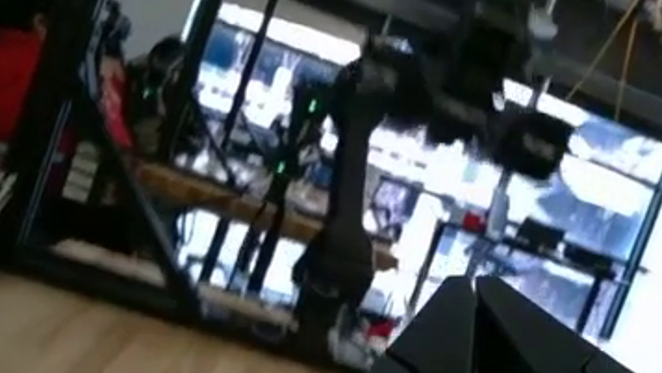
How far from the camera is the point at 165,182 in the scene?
1708mm

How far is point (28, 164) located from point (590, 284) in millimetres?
4198

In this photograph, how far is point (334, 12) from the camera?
13.877ft

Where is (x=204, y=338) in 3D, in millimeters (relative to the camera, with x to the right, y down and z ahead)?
(-140, 174, 711)

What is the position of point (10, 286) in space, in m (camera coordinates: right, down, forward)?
(-0.334, 0.107, 0.690)

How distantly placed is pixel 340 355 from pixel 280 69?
3.335 meters

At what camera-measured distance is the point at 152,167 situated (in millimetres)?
1758

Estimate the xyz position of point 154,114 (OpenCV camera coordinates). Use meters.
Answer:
(-0.586, -0.244, 2.170)

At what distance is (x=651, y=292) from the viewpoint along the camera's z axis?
13.996 feet

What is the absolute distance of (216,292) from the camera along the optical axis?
2.710 ft

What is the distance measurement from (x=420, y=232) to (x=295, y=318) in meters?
3.634

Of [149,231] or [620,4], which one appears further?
[620,4]

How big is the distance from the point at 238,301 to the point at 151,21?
10.433ft

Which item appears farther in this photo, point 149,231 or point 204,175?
point 204,175

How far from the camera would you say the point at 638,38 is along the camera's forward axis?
4219 mm

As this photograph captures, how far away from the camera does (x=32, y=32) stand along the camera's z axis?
6.683 feet

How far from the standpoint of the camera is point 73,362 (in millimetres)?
570

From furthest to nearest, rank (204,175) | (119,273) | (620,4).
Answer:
(620,4), (204,175), (119,273)

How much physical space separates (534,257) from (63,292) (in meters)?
3.896

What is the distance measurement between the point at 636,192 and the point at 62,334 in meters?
4.448

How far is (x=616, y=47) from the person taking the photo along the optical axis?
4236 mm

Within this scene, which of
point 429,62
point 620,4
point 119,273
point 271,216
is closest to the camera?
point 429,62

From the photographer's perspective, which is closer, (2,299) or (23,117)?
(2,299)
